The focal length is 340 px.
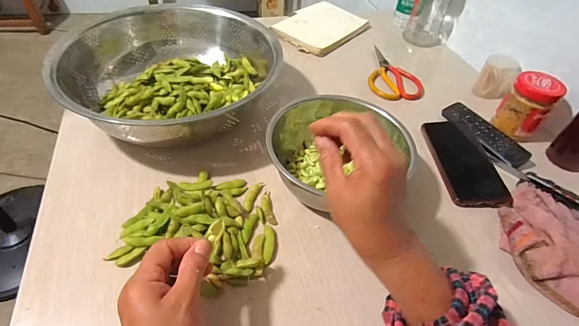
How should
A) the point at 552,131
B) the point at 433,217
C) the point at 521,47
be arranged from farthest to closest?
the point at 521,47 → the point at 552,131 → the point at 433,217

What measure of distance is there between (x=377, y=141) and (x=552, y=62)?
51.5 centimetres

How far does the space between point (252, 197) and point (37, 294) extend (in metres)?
0.254

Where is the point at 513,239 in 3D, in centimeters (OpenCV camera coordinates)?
(27.5, 9.4, 42.7)

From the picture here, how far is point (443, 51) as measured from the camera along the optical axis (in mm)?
860

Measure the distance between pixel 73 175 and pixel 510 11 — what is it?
79.4cm

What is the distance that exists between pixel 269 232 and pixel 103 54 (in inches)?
15.39

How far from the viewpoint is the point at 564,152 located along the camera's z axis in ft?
1.813

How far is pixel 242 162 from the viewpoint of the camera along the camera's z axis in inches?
19.79

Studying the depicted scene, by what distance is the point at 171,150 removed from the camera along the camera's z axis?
1.652ft

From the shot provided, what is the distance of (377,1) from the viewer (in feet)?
3.494

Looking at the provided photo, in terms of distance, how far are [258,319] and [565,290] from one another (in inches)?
13.54

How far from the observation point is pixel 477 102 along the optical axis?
2.173 ft

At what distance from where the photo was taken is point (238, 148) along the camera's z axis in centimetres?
52.1

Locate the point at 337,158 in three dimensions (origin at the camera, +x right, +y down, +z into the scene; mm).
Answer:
(42, -4, 304)

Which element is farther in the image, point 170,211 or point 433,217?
point 433,217

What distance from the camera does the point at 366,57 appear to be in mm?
726

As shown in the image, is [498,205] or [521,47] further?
[521,47]

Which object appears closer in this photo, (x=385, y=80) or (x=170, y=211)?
(x=170, y=211)

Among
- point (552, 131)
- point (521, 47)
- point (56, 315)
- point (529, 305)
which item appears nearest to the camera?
point (56, 315)

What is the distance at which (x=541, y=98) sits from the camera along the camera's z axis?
0.531 m

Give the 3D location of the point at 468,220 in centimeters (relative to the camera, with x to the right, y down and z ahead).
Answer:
(23.7, 7.6, 46.0)

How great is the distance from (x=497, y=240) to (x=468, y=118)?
23.1cm
